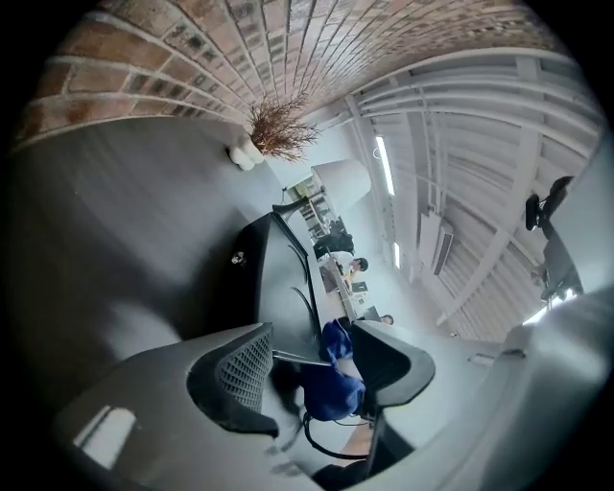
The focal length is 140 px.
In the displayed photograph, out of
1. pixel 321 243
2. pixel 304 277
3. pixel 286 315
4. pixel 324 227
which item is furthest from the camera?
pixel 324 227

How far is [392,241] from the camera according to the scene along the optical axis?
164.17 inches

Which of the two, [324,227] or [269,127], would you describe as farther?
[324,227]

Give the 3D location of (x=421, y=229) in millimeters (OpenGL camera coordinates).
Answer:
(2331, 360, -2597)

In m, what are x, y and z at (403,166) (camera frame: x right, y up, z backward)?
(1.796, 1.557, -2.310)

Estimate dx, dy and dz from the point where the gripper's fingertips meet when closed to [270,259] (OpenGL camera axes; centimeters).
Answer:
(-6.1, 3.7, -7.8)

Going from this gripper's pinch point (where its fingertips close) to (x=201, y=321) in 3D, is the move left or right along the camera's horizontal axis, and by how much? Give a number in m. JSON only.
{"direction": "left", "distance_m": 0.128}

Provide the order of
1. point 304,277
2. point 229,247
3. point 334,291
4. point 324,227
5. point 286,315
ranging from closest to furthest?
point 286,315 → point 229,247 → point 304,277 → point 334,291 → point 324,227

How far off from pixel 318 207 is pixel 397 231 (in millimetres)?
2337

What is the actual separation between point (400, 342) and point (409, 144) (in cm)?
299.3

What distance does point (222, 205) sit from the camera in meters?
0.253

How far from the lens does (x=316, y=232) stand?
3.710 metres

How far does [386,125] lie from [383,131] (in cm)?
19.3

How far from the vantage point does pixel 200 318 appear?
0.421 feet

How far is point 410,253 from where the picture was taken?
355.9 cm

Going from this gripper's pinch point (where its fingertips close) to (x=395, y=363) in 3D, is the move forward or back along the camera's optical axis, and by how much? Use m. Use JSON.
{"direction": "back", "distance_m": 0.051}

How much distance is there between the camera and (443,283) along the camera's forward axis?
2.629m

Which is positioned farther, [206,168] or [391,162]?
[391,162]

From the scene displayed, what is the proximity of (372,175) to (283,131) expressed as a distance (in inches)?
133.05

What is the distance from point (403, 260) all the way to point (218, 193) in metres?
4.839

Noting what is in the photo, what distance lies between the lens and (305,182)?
3.609 meters

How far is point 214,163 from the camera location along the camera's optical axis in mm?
276

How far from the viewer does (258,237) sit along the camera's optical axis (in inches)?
8.35

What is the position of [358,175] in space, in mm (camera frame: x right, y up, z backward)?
(165, 248, -456)

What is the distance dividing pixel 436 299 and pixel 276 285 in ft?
15.471

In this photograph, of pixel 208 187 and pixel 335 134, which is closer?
pixel 208 187

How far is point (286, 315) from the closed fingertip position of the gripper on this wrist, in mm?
68
